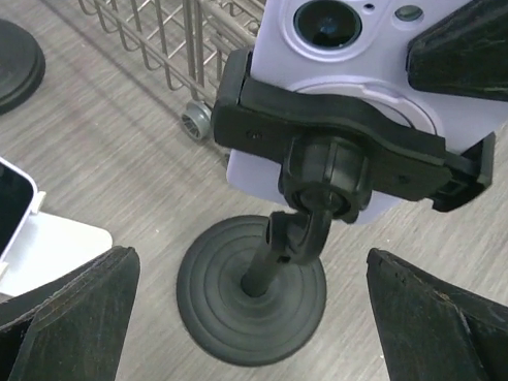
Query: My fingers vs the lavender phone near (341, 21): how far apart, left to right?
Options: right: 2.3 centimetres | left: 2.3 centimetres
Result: right: 2.3 centimetres
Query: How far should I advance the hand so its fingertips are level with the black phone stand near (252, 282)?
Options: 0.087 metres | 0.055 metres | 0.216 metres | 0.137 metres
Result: 0.055 metres
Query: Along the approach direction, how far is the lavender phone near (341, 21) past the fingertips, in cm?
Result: 1.4 centimetres.
